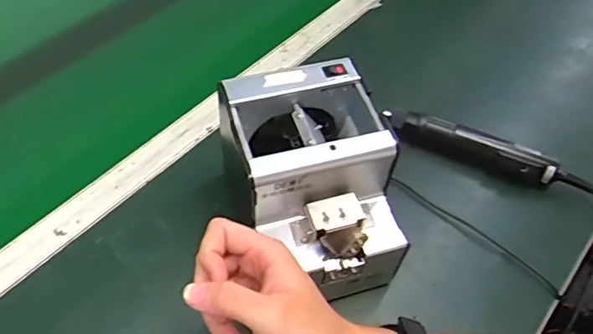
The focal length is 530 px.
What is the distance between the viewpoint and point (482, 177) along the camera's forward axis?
60.8 cm

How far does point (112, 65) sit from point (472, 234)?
789 mm

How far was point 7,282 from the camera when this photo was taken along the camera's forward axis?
1.633 ft

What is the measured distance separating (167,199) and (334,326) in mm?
261

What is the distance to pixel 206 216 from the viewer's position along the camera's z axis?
0.522m

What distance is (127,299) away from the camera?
486mm

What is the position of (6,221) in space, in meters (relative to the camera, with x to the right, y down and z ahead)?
(-0.570, 0.108, 1.039)

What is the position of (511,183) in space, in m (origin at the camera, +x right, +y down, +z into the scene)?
(0.242, 0.018, 0.595)

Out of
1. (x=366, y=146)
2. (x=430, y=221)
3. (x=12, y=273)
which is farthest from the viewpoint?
(x=430, y=221)

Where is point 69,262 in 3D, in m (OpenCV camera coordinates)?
(-0.220, 0.092, 0.513)

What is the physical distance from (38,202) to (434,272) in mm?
837

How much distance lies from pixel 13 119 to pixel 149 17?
31.8 cm

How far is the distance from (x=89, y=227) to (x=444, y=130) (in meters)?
0.396

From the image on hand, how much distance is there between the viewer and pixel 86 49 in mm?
1008

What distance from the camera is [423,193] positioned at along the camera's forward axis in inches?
22.87

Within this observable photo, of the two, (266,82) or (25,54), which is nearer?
(266,82)

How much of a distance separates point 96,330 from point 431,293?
1.047 ft

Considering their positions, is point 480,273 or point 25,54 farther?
point 25,54

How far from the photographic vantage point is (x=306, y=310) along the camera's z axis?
344 mm

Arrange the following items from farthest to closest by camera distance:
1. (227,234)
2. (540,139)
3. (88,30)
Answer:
(88,30)
(540,139)
(227,234)

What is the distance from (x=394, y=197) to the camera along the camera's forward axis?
1.891 ft

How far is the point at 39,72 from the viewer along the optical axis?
3.229 ft
